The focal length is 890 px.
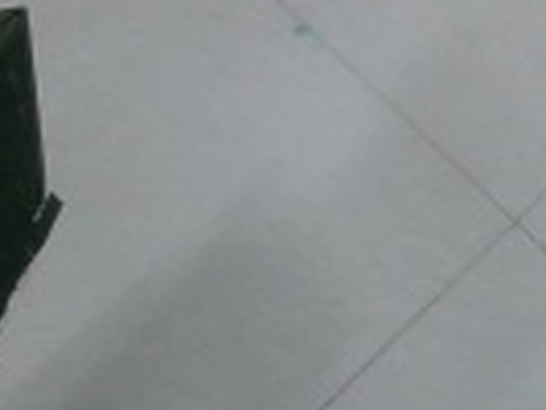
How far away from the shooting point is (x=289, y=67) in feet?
0.515

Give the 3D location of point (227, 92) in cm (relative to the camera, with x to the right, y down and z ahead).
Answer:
(-0.8, -2.0, 15.4)

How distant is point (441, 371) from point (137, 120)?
0.211 feet

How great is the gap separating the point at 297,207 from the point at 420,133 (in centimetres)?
2.6

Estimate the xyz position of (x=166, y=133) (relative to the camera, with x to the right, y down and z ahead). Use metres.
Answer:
(-0.018, -0.012, 0.151)

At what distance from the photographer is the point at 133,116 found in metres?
0.152

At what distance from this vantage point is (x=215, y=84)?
0.507ft

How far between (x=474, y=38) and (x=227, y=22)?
0.148ft

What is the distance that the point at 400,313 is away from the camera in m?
0.140

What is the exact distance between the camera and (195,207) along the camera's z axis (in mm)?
146

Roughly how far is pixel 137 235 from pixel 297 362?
0.032 meters

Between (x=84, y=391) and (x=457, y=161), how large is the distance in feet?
0.232

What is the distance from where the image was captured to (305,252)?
0.471 feet

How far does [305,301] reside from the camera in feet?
0.461

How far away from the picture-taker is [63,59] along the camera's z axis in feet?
0.509

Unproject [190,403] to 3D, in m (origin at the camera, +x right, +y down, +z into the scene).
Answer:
(-0.012, 0.029, 0.133)

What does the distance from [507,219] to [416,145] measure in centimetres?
1.9

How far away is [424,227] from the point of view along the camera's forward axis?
146 millimetres
